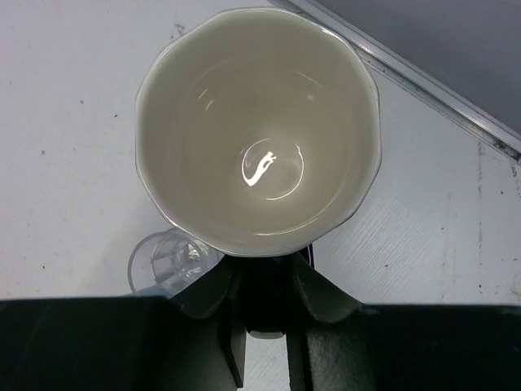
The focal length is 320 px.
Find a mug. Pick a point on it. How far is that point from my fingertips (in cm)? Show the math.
Where the fingertips would meet: pixel (264, 239), depth ≈ 14.9 cm
Mug: pixel (257, 114), depth ≈ 13.6 cm
Forward = object depth - fingertip depth = 13.6 - 14.9 = -1.3 cm
Right of the fingertips ≈ -0.3 cm
Down from the fingertips ≈ -5.5 cm
Distance = √(forward² + right² + down²) = √((-1.3)² + (-0.3)² + (-5.5)²) = 5.7 cm
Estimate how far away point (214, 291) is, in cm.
8.9
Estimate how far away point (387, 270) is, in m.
0.320
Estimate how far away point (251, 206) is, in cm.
13.8
